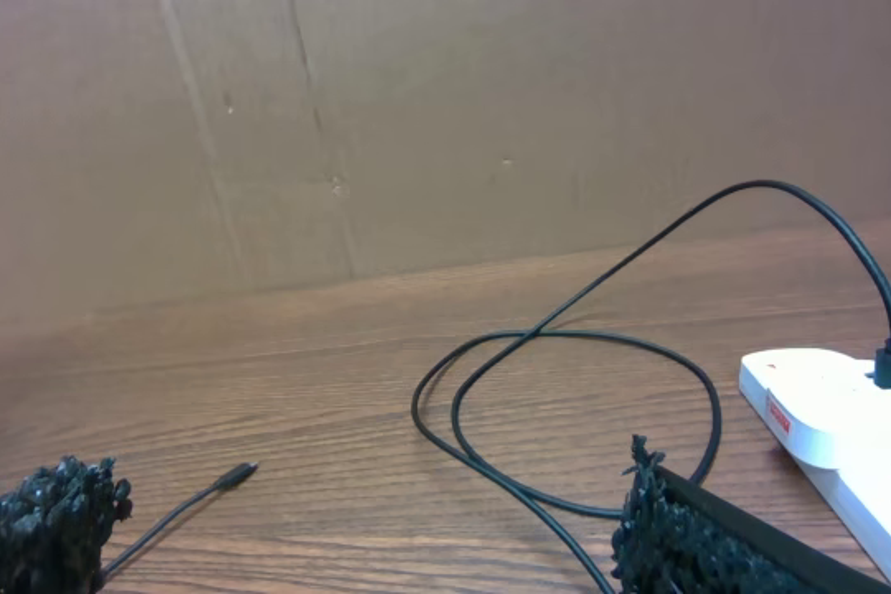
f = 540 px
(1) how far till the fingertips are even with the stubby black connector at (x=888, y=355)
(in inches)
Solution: 6.3 in
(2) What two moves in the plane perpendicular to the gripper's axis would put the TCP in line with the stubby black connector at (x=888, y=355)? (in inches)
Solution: 10.2 in to the right, 2.7 in down
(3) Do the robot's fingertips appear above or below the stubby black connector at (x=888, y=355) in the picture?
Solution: below
